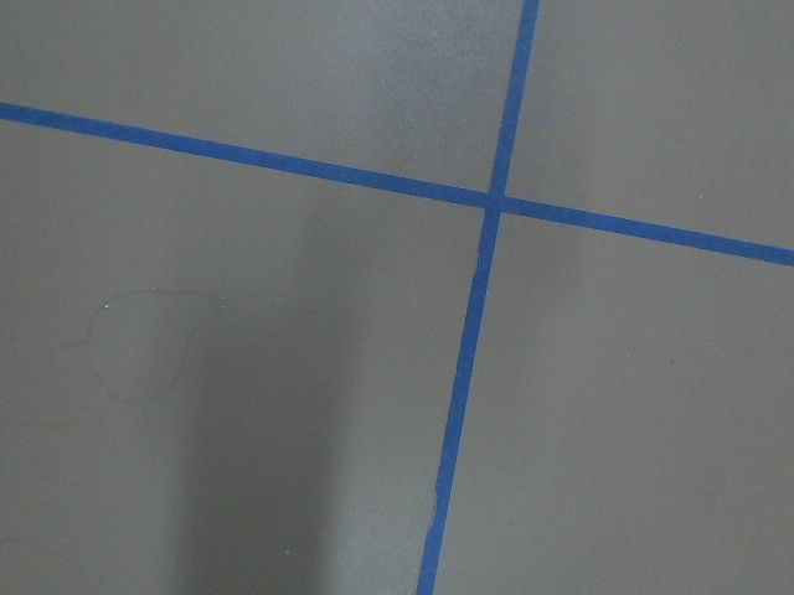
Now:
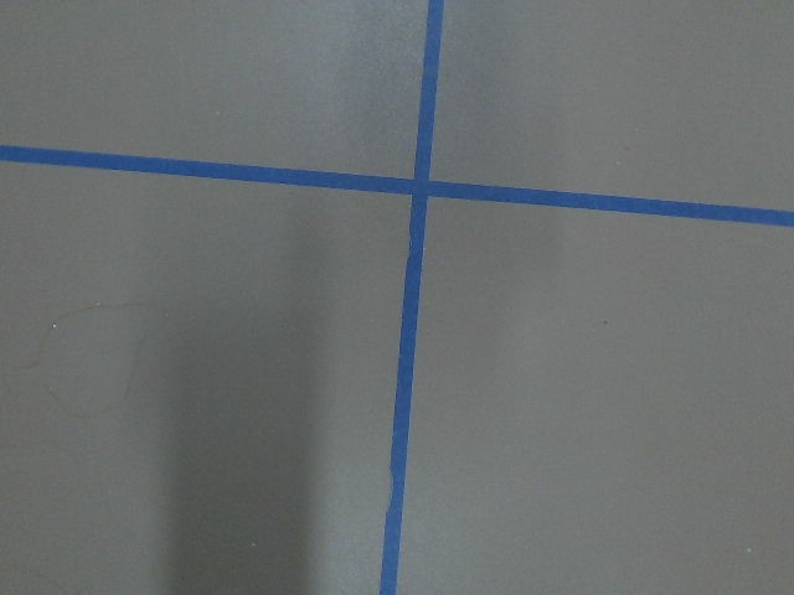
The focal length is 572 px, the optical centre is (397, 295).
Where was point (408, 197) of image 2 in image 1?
[481, 211]
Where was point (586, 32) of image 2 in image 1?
[680, 59]
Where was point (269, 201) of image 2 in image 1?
[338, 200]
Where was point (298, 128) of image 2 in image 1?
[374, 128]
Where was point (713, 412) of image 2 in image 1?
[774, 465]
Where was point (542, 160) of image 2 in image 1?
[623, 186]
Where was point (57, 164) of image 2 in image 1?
[125, 140]
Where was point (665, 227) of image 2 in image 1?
[743, 268]
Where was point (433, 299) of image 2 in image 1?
[496, 318]
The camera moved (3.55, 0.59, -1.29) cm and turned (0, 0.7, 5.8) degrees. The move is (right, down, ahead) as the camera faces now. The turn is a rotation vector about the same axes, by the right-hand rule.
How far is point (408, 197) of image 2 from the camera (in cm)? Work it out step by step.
Match in image 1: (481, 211)
Lens distortion: small
Without the rotation = (481, 211) rotated by (0, -0.7, -5.8) degrees = (465, 203)
Parallax in x = 465 − 408 = 57 px
Pixels from centre = 465 − 397 = 68 px
Depth = (focal length × move right − pixels from centre × move ahead) ÷ parallax = (572 × 3.55 − 68 × (-1.29)) ÷ 57 = (2030.6 − (-87.72)) ÷ 57 = 2118.32 ÷ 57 = 37.2 cm
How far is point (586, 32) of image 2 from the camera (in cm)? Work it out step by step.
Match in image 1: (680, 59)
Lens distortion: small
Without the rotation = (680, 59) rotated by (0, -0.7, -5.8) degrees = (646, 33)
Parallax in x = 646 − 586 = 60 px
Pixels from centre = 646 − 397 = 249 px
Depth = (focal length × move right − pixels from centre × move ahead) ÷ parallax = (572 × 3.55 − 249 × (-1.29)) ÷ 60 = (2030.6 − (-321.21)) ÷ 60 = 2351.81 ÷ 60 = 39.2 cm
